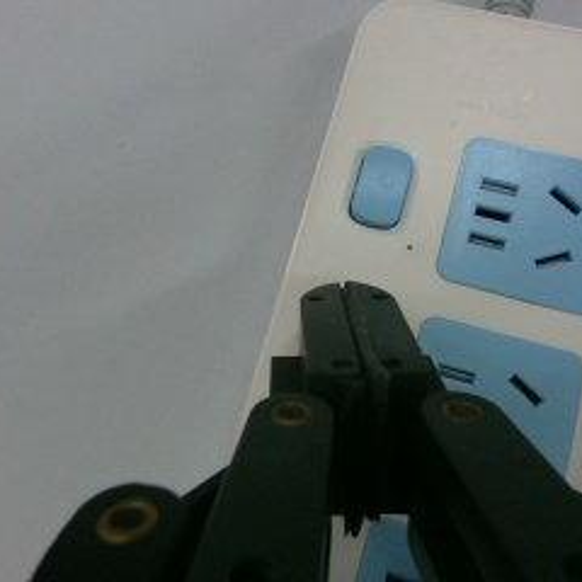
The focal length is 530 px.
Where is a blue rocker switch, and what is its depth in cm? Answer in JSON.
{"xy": [381, 185], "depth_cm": 11.7}
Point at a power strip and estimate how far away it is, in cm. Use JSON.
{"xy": [503, 229], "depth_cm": 11.4}
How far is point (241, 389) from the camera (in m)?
0.14
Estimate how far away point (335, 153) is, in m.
0.12
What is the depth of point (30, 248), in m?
0.15
